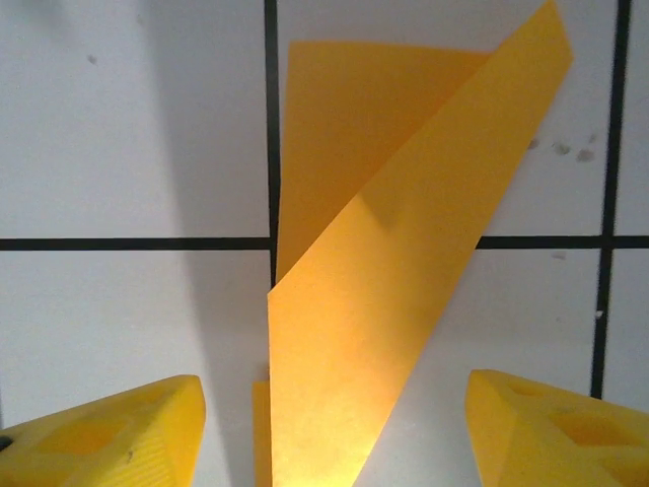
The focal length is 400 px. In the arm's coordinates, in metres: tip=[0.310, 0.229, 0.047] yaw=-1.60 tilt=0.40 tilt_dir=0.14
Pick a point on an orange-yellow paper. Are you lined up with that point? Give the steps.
Orange-yellow paper: pixel (424, 146)
Spot straight below the gripper: (336, 369)
Error right in the picture ≈ 0.024 m
Error up in the picture ≈ 0.060 m
Picture right, in the arm's axes = (cos(yaw), sin(yaw)) = (cos(-1.60), sin(-1.60)) = (-0.029, -1.000)
Picture up, in the arm's axes = (-sin(yaw), cos(yaw)) = (1.000, -0.029)
Move = error right × picture right + error up × picture up = 0.024 × (-0.029, -1.000) + 0.060 × (1.000, -0.029) = (0.059, -0.026) m
Goal = tip + move = (0.310, 0.229) + (0.059, -0.026) = (0.369, 0.203) m
Length of the move = √(0.059² + (-0.026)²) = 0.064 m
Lined up (within 0.02 m)? 0.064 ≥ 0.02, so no
